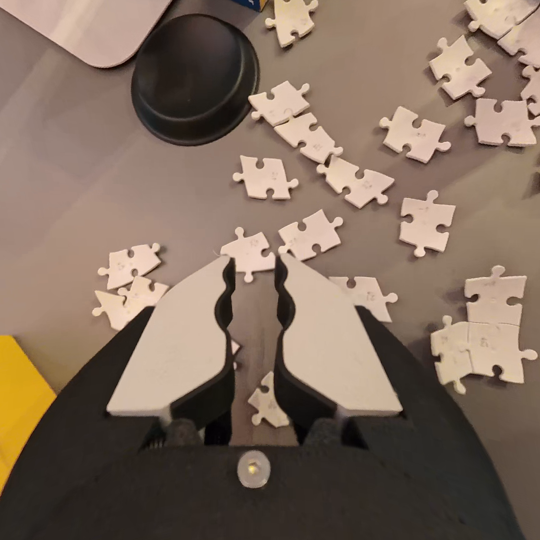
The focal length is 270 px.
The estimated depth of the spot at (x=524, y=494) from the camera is 0.149 m.
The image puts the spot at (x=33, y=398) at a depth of 0.158 m.
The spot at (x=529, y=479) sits 0.150 m from the camera.
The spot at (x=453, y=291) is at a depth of 0.164 m.
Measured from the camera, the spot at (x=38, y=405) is 0.157 m away.
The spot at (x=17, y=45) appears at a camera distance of 0.206 m.
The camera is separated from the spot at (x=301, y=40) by 0.189 m.
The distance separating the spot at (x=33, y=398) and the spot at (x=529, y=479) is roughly 0.287 m.
